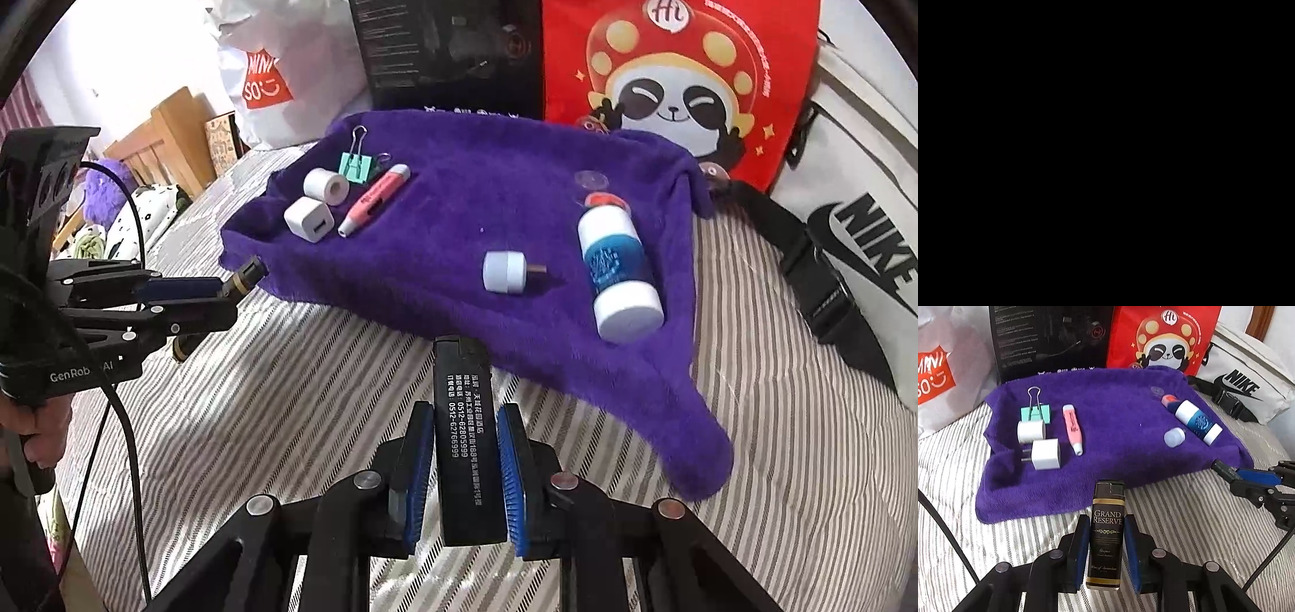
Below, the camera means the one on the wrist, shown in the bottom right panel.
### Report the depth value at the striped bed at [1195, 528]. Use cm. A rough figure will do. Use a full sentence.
The camera is separated from the striped bed at [1195, 528] by 17 centimetres.

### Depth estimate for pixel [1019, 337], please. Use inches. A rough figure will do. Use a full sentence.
Seen from the camera, pixel [1019, 337] lies at a depth of 9 inches.

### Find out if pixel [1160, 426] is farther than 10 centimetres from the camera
Yes

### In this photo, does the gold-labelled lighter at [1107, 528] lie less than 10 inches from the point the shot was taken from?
Yes

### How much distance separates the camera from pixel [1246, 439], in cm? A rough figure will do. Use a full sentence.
The camera sees pixel [1246, 439] at a depth of 29 centimetres.

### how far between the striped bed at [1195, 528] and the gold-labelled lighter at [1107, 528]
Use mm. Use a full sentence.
As the crow flies, the striped bed at [1195, 528] to the gold-labelled lighter at [1107, 528] is 123 millimetres.

